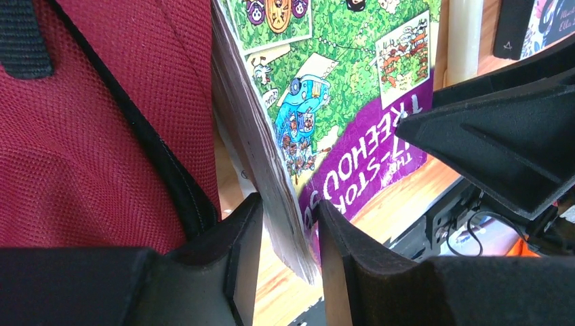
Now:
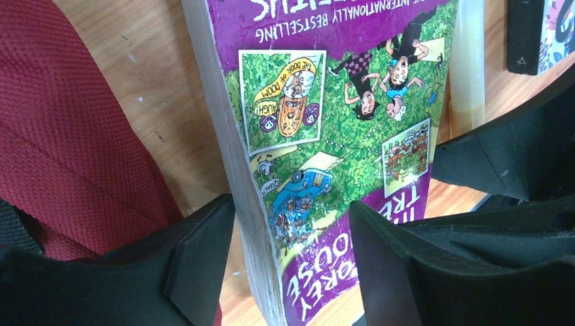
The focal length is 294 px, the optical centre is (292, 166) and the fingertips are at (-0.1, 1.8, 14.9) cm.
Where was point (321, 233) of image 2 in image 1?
[326, 156]
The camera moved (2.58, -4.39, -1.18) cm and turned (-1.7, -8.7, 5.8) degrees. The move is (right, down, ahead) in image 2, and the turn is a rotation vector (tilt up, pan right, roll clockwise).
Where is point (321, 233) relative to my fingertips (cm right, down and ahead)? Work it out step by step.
In image 1: (326, 156)
Lens distortion: small
With the camera's turn undone = (326, 156) rotated by (1.7, 8.7, -5.8) degrees = (371, 141)
Disparity in y = 141 - 233 = -92 px
Pixels from centre = 141 - 166 = -25 px
Depth = (focal length * move down - pixels from centre * move ahead) / disparity = (294 * (-4.39) - (-25) * (-1.18)) / (-92) = (-1290.66 - 29.5) / (-92) = -1320.16 / (-92) = 14.3 cm
Right of the camera = (x - centre x) * depth / focal length = (321 - 292) * 14.3 / 294 = 1.4 cm
Down from the camera = (y - centre y) * depth / focal length = (233 - 166) * 14.3 / 294 = 3.3 cm
Offset = (right, down, depth) - fingertips = (1.4, 3.3, 14.3) - (-0.1, 1.8, 14.9) = (1.5, 1.5, -0.6) cm
Would closing now pinch that exact spot? yes
